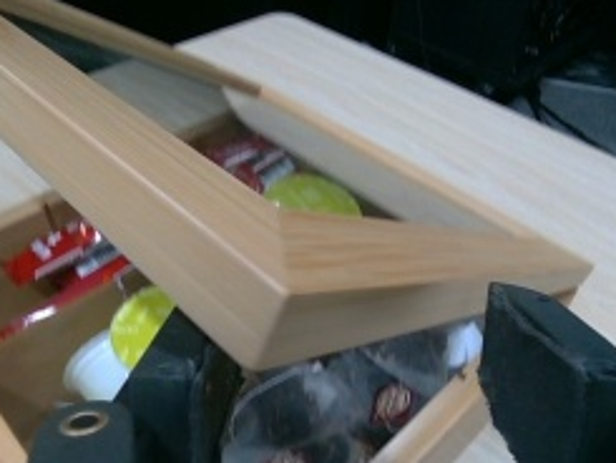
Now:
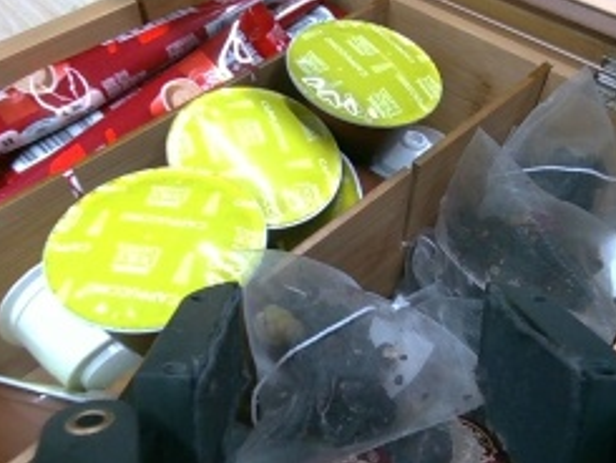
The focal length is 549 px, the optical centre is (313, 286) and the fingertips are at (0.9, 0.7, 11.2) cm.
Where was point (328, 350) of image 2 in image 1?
[277, 394]
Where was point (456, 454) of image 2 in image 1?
[349, 455]
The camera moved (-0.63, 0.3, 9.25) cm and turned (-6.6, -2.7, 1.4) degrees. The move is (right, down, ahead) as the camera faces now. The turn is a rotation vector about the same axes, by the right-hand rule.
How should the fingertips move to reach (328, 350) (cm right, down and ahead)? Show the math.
In image 1: (277, 394)
Lens distortion: small
Corrected for the turn = (277, 394) rotated by (6.6, 2.7, -1.4) degrees = (305, 330)
Parallax in x = 305 - 328 = -23 px
Pixels from centre = 305 - 313 = -8 px
Depth = (focal length * move right - pixels from centre * move ahead) / parallax = (549 * (-0.63) - (-8) * 9.25) / (-23) = (-345.87 - (-74)) / (-23) = -271.87 / (-23) = 11.8 cm
Right of the camera = (x - centre x) * depth / focal length = (328 - 313) * 11.8 / 549 = 0.3 cm
Down from the camera = (y - centre y) * depth / focal length = (350 - 286) * 11.8 / 549 = 1.4 cm
Offset = (right, down, depth) - fingertips = (0.3, 1.4, 11.8) - (0.9, 0.7, 11.2) = (-0.6, 0.7, 0.6) cm
If I closed now, would that point be between the fingertips? yes
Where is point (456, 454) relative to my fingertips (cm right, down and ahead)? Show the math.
In image 1: (349, 455)
Lens distortion: small
Corrected for the turn = (349, 455) rotated by (6.6, 2.7, -1.4) degrees = (377, 387)
Parallax in x = 377 - 456 = -79 px
Pixels from centre = 377 - 313 = 64 px
Depth = (focal length * move right - pixels from centre * move ahead) / parallax = (549 * (-0.63) - 64 * 9.25) / (-79) = (-345.87 - 592) / (-79) = -937.87 / (-79) = 11.9 cm
Right of the camera = (x - centre x) * depth / focal length = (456 - 313) * 11.9 / 549 = 3.1 cm
Down from the camera = (y - centre y) * depth / focal length = (454 - 286) * 11.9 / 549 = 3.6 cm
Offset = (right, down, depth) - fingertips = (3.1, 3.6, 11.9) - (0.9, 0.7, 11.2) = (2.2, 2.9, 0.7) cm
If I closed now, would that point be between the fingertips? no
